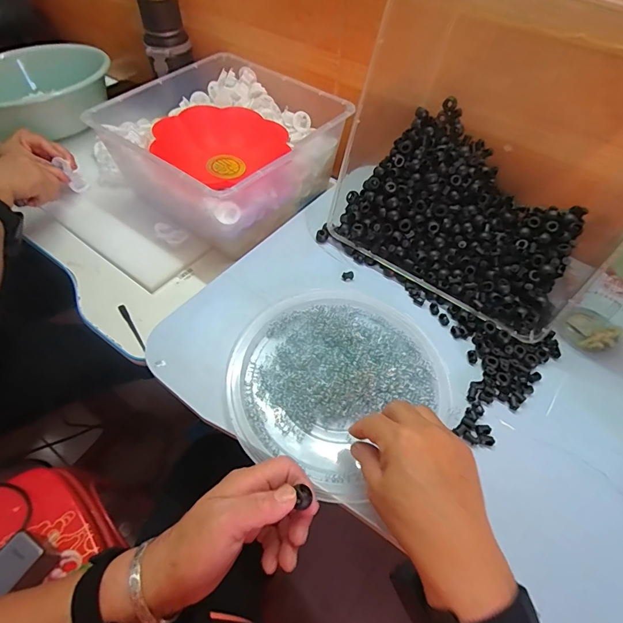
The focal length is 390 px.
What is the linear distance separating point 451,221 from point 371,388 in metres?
0.254

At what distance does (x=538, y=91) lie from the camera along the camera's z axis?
1.584ft

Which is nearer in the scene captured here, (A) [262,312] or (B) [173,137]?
(A) [262,312]

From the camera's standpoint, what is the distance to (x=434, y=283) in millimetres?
495

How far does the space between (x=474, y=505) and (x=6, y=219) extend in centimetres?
66.6

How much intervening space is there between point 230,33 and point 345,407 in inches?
28.77

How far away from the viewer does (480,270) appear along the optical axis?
1.633 ft

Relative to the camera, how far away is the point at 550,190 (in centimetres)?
54.5

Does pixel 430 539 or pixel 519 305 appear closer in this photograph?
pixel 430 539

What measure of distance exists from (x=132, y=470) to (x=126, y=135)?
0.833 meters

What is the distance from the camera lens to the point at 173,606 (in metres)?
0.272

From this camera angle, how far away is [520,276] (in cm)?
48.6

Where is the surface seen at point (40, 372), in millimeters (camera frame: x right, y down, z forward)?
(-484, 109, 704)

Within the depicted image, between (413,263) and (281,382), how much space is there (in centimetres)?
22.9

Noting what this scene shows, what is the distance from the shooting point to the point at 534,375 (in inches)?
17.67

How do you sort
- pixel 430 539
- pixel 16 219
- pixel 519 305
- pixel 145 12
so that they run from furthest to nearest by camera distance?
pixel 145 12
pixel 16 219
pixel 519 305
pixel 430 539

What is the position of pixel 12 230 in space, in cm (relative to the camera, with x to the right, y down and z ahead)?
(-43.1, -11.7, 57.0)

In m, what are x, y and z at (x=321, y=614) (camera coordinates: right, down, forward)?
(0.022, 0.688, 0.896)

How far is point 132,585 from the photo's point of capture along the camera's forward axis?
0.260m

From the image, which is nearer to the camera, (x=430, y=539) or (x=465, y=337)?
(x=430, y=539)

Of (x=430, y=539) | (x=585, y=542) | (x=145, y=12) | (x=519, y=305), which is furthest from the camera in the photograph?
(x=145, y=12)

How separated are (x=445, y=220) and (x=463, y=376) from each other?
205 millimetres

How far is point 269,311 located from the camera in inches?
18.55
